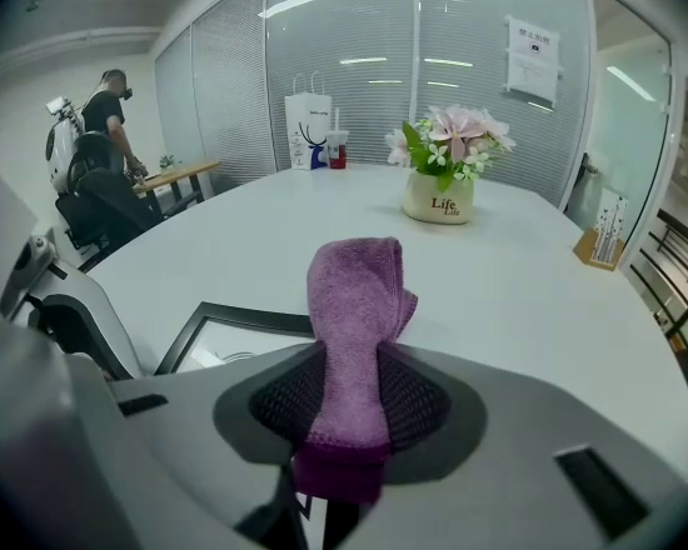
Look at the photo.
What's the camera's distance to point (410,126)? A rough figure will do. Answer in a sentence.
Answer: Measured from the camera, point (410,126) is 24 cm away.
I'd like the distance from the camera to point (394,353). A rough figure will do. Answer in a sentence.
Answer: Point (394,353) has a depth from the camera of 10 cm.
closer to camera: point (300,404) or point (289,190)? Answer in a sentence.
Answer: Between point (300,404) and point (289,190), the lens is nearest to point (300,404).
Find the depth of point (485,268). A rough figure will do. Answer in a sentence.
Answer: Point (485,268) appears at a camera distance of 20 cm.
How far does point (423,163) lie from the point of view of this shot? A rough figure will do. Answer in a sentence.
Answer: The z-distance from the camera to point (423,163) is 25 cm.
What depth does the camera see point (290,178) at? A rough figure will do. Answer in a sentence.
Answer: From the viewpoint of this photo, point (290,178) is 57 cm away.
